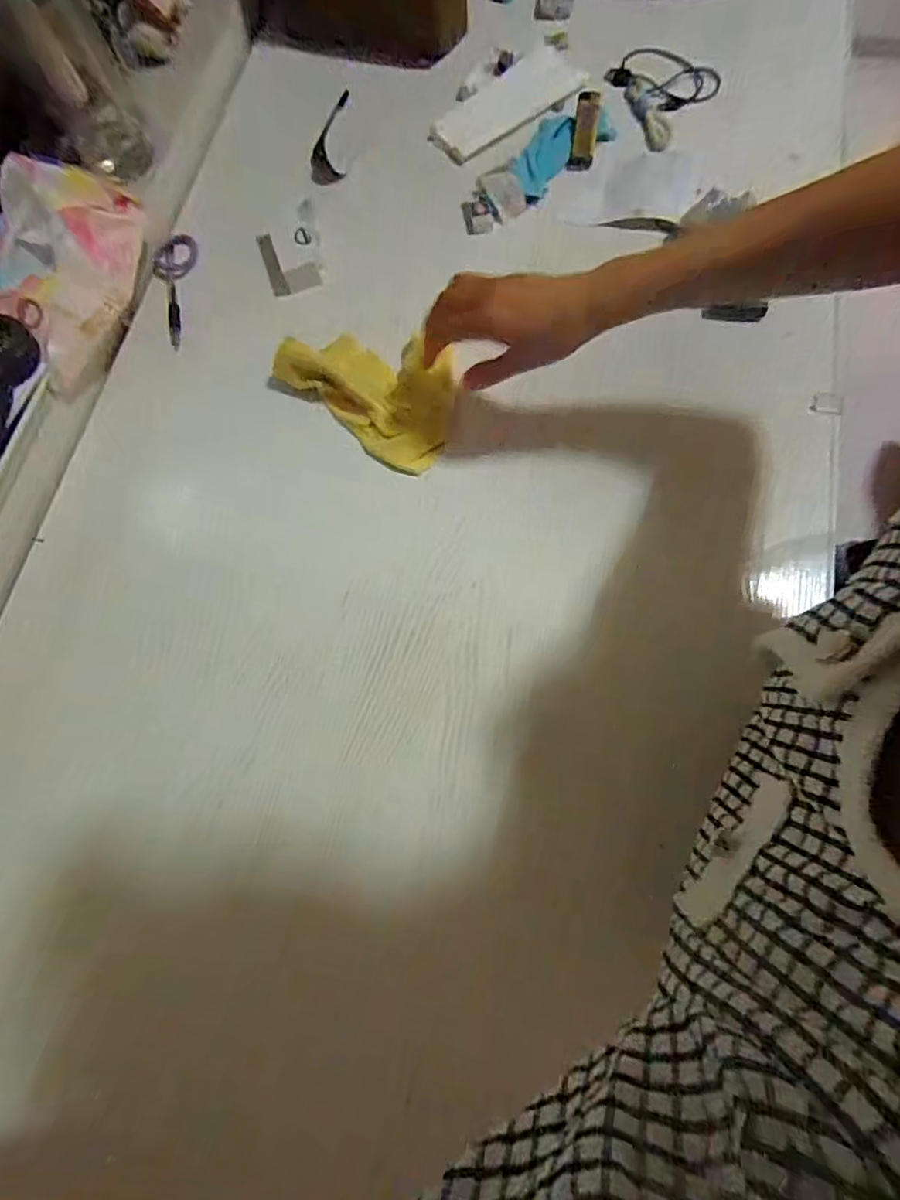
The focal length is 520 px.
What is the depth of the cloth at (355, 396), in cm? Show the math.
Edges: (270, 380), (457, 380)
True size ≈ 17.5 cm
Apparent size = 457 - 270 = 187 px
Depth = focal length * true size / apparent size = 520 * 17.5 / 187 = 48.7 cm
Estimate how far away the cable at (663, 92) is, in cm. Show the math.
Edges: (719, 73), (647, 148)
True size ≈ 11.4 cm
Apparent size = sqrt((719 - 647)^2 + (148 - 73)^2) = 104 px
Depth = focal length * true size / apparent size = 520 * 11.4 / 104 = 57.0 cm
